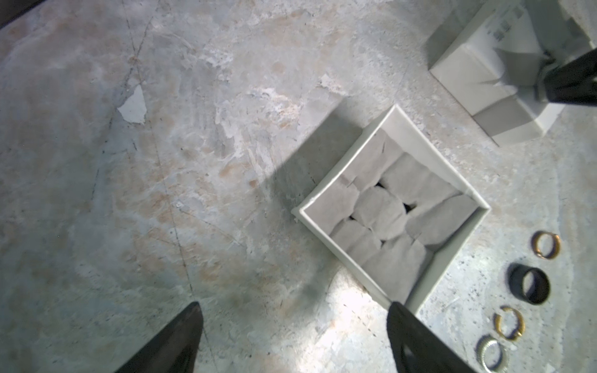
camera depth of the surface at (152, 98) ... 4.9 in
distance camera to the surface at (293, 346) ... 4.9 in
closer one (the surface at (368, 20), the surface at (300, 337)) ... The surface at (300, 337)
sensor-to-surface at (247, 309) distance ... 4.8 in
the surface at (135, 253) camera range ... 4.6 in
